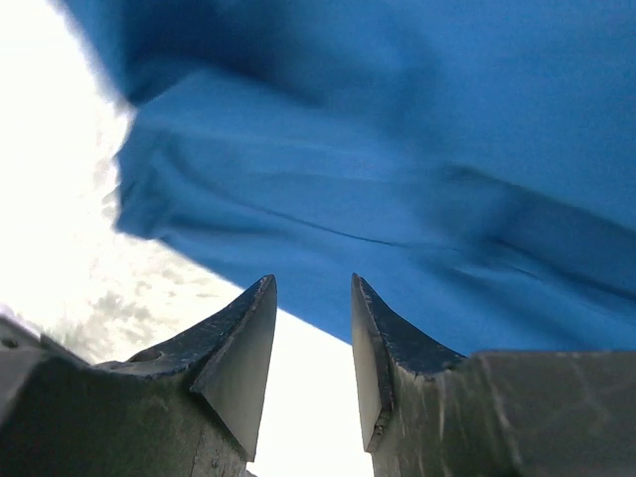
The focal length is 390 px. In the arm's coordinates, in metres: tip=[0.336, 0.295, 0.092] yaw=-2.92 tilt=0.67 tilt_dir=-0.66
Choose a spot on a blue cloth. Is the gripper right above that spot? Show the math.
Blue cloth: pixel (397, 149)
Where the gripper would land: (375, 229)
Offset right in the picture ≈ 0.011 m
Offset up in the picture ≈ 0.043 m
Picture right, in the arm's axes = (cos(yaw), sin(yaw)) = (cos(-2.92), sin(-2.92)) = (-0.976, -0.220)
Picture up, in the arm's axes = (-sin(yaw), cos(yaw)) = (0.220, -0.976)
Move = offset right × picture right + offset up × picture up = 0.011 × (-0.976, -0.220) + 0.043 × (0.220, -0.976) = (-0.001, -0.044) m
Goal = tip + move = (0.336, 0.295) + (-0.001, -0.044) = (0.335, 0.251) m
Distance to move = √((-0.001)² + (-0.044)²) = 0.044 m
Lined up (within 0.02 m)? 0.044 ≥ 0.02, so no
